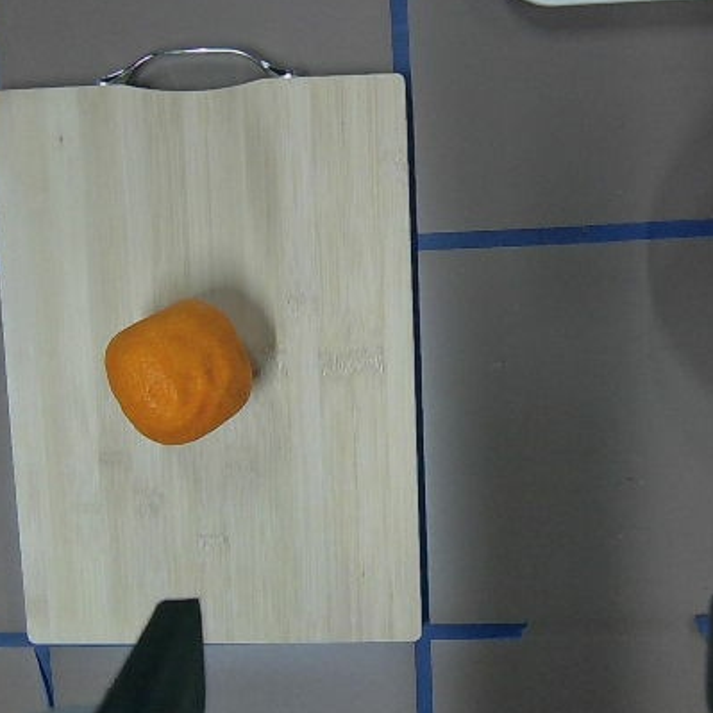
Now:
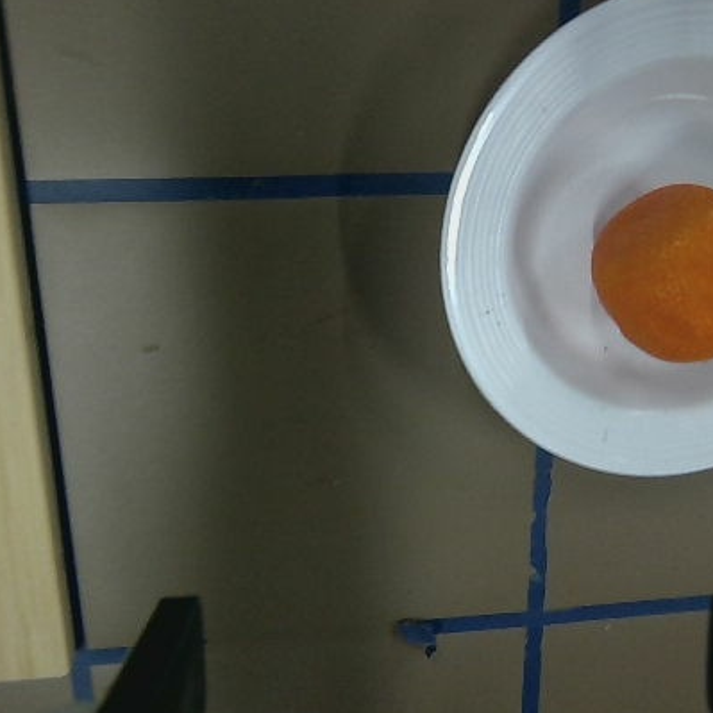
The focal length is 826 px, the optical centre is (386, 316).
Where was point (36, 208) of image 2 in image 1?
[422, 253]
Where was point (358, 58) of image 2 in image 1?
[664, 133]
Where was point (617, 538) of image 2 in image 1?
out of view
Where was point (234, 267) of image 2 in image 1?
[565, 297]
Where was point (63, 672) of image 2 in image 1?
[415, 638]
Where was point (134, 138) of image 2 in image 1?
[495, 199]
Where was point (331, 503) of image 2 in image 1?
[639, 499]
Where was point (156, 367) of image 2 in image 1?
[501, 377]
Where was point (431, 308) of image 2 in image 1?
out of view
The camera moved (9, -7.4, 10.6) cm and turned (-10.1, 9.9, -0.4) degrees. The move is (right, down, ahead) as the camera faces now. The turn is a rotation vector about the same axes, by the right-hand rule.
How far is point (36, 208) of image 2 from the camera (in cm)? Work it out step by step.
In image 1: (422, 253)
Lens distortion: small
With the camera's turn undone = (422, 253) rotated by (10.1, -9.9, 0.4) degrees = (278, 101)
Shift in x = 278 - 36 = 242 px
Pixels from centre = 278 - 386 = -108 px
Depth = (focal length * move right - pixels from centre * move ahead) / shift = (826 * 9 - (-108) * 10.6) / 242 = (7434 - (-1144.8)) / 242 = 8578.8 / 242 = 35.4 cm
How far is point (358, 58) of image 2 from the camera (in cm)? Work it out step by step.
In image 1: (664, 133)
Lens distortion: small
With the camera's turn undone = (664, 133) rotated by (10.1, -9.9, 0.4) degrees = (525, -15)
Shift in x = 525 - 358 = 167 px
Pixels from centre = 525 - 386 = 139 px
Depth = (focal length * move right - pixels from centre * move ahead) / shift = (826 * 9 - 139 * 10.6) / 167 = (7434 - 1473.4) / 167 = 5960.6 / 167 = 35.7 cm
